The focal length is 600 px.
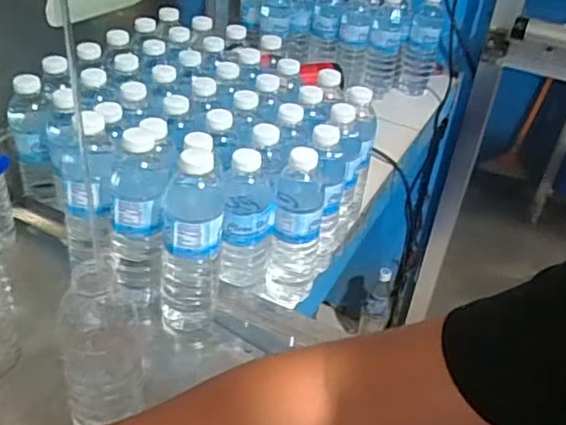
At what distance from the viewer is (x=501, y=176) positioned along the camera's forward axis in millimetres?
2492

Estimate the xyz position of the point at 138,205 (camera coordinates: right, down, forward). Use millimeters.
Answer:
(-145, -7, 604)

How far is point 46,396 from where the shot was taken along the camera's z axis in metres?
0.64

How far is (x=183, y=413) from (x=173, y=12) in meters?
0.73

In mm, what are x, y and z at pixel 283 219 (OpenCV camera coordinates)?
(1, 8, 684)

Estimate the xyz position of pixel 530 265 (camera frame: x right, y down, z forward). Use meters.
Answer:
(0.932, 0.199, 2.273)

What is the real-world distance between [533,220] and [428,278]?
92.2cm

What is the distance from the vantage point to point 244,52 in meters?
0.87

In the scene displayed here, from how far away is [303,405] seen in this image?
1.232 ft

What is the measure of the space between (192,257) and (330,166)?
230 millimetres

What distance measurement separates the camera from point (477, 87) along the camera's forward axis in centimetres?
133.3

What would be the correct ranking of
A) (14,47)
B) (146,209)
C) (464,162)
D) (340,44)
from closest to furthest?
(146,209) → (14,47) → (340,44) → (464,162)

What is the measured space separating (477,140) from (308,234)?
0.93 m

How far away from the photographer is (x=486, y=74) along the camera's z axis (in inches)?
50.66

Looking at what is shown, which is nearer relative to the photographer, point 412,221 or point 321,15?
point 321,15

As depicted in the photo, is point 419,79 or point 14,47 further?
point 419,79

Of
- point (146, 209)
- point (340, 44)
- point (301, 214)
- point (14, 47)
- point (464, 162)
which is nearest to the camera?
point (146, 209)

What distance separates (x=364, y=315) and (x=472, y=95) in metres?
0.67

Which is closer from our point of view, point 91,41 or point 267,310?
point 267,310

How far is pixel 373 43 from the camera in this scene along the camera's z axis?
116.5 centimetres

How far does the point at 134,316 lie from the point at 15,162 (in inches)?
10.40

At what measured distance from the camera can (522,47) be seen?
117.5 centimetres

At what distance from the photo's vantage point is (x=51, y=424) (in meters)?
0.63
